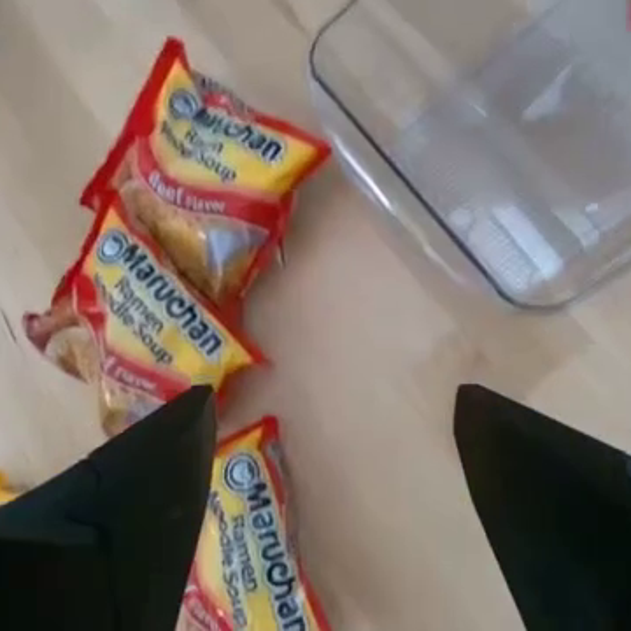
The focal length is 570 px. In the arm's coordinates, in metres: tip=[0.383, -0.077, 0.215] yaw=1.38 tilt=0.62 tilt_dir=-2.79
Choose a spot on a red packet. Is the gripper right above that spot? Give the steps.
Red packet: at (197, 149)
Going straight down, the gripper lands at: (444, 406)
Gap right in the image ~ -0.127 m
Gap up in the image ~ 0.145 m
Image right, in the arm's axes = (cos(yaw), sin(yaw)) = (cos(1.38), sin(1.38)) = (0.190, 0.982)
Image up, in the arm's axes = (-sin(yaw), cos(yaw)) = (-0.982, 0.190)
Move = gap right * image right + gap up * image up = -0.127 * (0.190, 0.982) + 0.145 * (-0.982, 0.190) = (-0.167, -0.097) m
Goal = tip + move = (0.383, -0.077) + (-0.167, -0.097) = (0.216, -0.174) m
Length of the move = sqrt((-0.167)**2 + (-0.097)**2) = 0.193 m
Lined up (within 0.02 m)? 0.193 >= 0.02, so no
